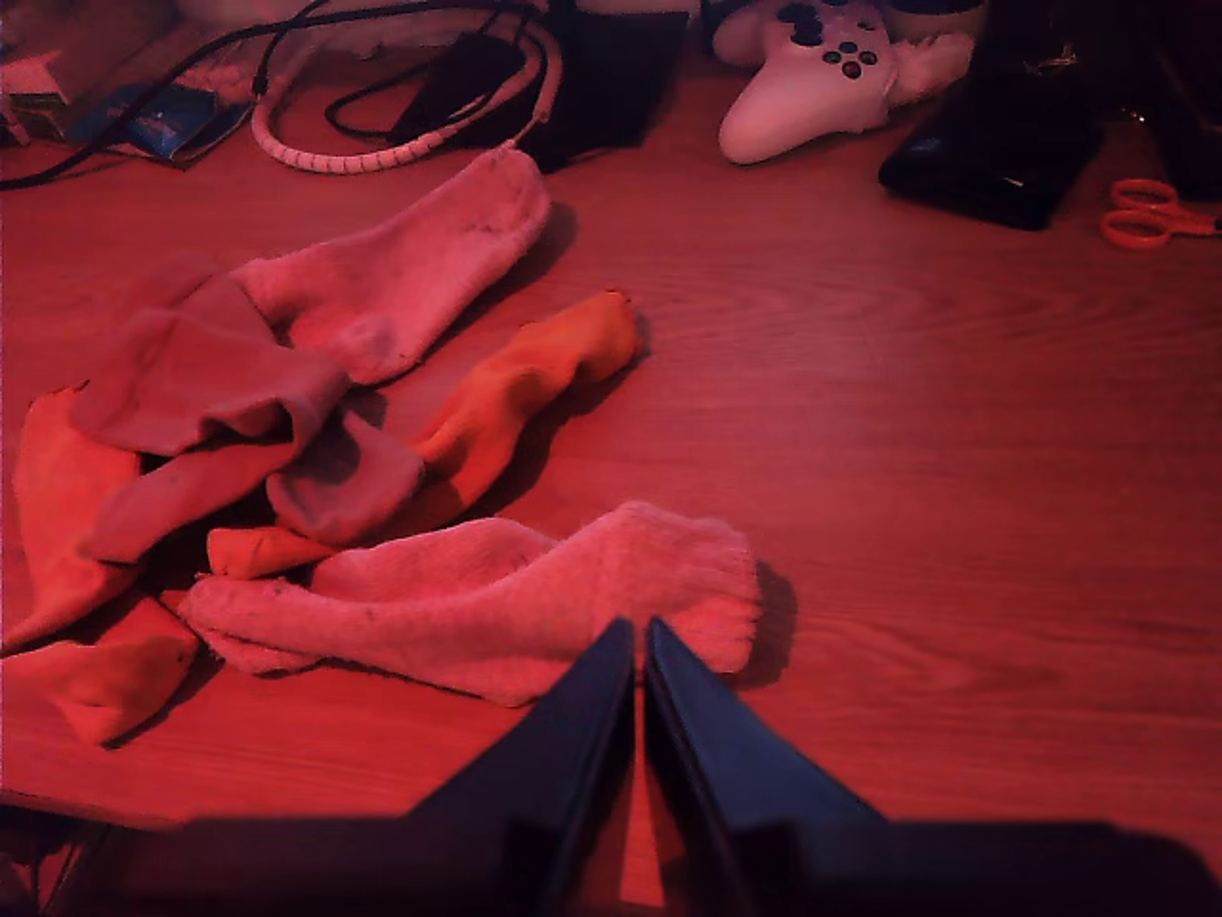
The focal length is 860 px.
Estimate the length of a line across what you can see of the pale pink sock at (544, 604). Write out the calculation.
Actual size: about 20.4 cm
Edge pixels: (221, 654), (755, 572)
Size in the image = sqrt((755 - 221)^2 + (654 - 572)^2) = 540 px
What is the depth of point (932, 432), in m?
0.366
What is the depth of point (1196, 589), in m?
0.305
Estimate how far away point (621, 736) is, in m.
0.106
